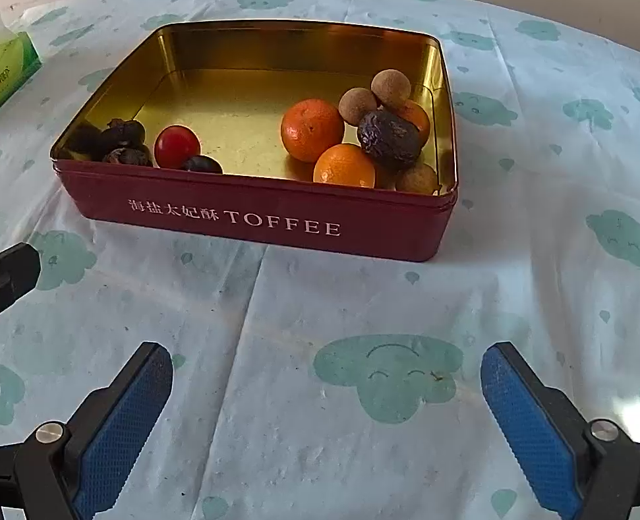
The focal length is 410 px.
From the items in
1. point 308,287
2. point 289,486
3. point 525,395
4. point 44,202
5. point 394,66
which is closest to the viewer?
point 525,395

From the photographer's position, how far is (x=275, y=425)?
172mm

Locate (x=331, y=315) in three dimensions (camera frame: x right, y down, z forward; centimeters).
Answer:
(0.6, 2.8, 20.1)

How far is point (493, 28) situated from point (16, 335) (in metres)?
0.534

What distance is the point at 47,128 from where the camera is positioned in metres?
0.295

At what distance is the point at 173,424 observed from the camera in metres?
0.170

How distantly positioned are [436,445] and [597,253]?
16.2cm

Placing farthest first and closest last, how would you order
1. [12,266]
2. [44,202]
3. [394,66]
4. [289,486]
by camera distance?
[394,66]
[44,202]
[289,486]
[12,266]

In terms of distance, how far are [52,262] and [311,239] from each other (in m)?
0.166

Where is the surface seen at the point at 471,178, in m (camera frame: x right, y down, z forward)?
(0.100, -0.053, 0.252)

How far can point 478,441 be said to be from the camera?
16.3 cm

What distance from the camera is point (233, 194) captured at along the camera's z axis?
0.636ft

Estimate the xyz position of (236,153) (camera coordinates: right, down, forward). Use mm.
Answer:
(-57, -71, 265)

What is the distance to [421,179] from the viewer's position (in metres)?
0.220

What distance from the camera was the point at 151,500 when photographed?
149mm

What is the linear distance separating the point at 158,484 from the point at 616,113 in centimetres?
46.4

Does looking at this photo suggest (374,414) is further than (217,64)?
No

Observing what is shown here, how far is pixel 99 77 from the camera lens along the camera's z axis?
1.104ft

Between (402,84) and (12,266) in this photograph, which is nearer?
(12,266)

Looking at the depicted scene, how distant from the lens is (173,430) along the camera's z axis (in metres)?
0.168

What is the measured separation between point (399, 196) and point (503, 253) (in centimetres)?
8.4

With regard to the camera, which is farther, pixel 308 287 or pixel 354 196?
pixel 308 287

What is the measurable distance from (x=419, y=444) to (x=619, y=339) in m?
0.135
